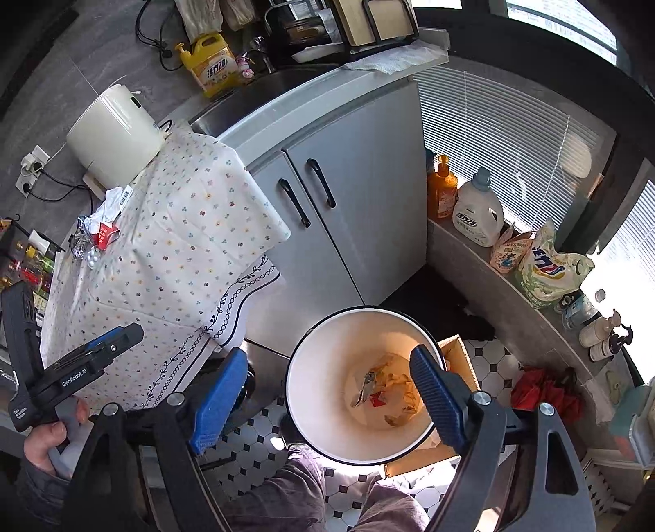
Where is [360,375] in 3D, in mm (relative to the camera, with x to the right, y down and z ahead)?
(75, 216, 538)

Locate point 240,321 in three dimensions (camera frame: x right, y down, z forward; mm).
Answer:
(-179, 84, 496)

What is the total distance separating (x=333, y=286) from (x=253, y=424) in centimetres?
82.2

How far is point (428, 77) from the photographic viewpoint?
0.462 metres

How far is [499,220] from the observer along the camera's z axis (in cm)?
57.1

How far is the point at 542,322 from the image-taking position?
536 mm

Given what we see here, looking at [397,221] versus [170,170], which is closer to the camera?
[170,170]

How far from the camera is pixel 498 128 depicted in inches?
16.58

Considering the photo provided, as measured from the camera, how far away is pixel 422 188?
639 millimetres

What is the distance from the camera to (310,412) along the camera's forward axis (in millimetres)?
380

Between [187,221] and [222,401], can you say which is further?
[187,221]

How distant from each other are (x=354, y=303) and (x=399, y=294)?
0.284 meters

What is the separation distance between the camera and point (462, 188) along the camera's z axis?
0.608 metres

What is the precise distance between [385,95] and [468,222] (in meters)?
0.456

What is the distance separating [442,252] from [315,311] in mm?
508

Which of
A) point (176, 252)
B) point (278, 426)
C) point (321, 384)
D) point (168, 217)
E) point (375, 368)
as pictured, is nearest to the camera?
point (168, 217)

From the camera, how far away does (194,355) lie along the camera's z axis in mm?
502
